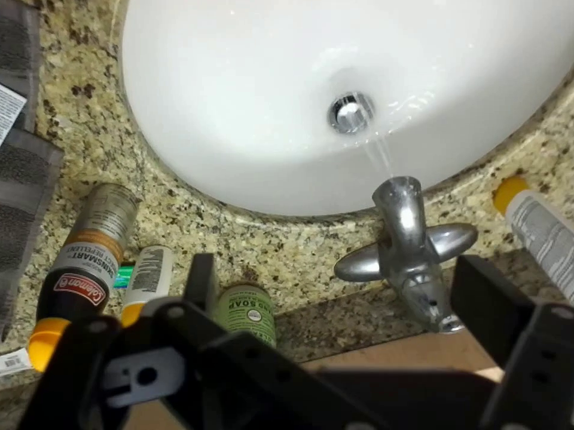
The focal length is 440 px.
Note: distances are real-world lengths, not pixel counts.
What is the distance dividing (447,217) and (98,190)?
36.7cm

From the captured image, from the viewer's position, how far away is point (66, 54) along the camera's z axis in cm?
36.1

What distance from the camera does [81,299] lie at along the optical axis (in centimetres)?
32.0

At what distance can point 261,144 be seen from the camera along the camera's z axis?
45.4cm

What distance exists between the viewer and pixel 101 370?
91mm

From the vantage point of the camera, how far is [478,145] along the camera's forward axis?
0.459 metres

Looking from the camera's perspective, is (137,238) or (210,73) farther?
(137,238)

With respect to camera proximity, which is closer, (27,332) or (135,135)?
(135,135)

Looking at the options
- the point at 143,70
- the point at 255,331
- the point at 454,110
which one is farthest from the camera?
the point at 255,331

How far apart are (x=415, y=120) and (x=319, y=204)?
0.132 m

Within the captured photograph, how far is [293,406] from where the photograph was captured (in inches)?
2.98

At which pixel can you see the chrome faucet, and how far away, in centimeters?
(403, 227), 39.6 centimeters

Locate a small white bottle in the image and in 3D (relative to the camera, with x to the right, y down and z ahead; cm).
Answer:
(150, 275), at (-14.1, 6.2, 44.3)

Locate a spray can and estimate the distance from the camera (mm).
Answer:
[88,257], 346 mm

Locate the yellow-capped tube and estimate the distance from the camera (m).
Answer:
(559,245), 0.389 m

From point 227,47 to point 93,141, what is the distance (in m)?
0.154

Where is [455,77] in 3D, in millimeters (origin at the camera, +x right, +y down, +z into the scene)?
(153, -126, 416)

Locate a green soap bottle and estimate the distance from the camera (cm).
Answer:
(249, 314), 48.1 cm

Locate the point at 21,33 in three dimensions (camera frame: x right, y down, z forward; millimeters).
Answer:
(-216, -148, 343)

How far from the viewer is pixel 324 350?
0.497 m

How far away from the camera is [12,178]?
0.404 meters

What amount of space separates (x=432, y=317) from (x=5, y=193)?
16.86 inches
